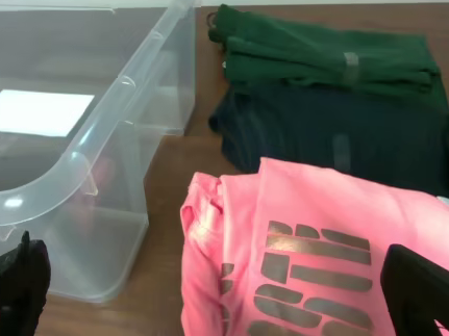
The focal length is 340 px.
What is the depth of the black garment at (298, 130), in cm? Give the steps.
True span ≈ 20.6 cm
Edges: (209, 120), (445, 149)
Span in the image = √((445 − 209)² + (149 − 120)²) = 238 px
Distance = focal length × true span ÷ span in the image = 340 × 20.6 ÷ 238 = 29.4 cm
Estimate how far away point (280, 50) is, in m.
0.380
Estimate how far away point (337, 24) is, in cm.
50.6
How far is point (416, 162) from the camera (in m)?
0.264
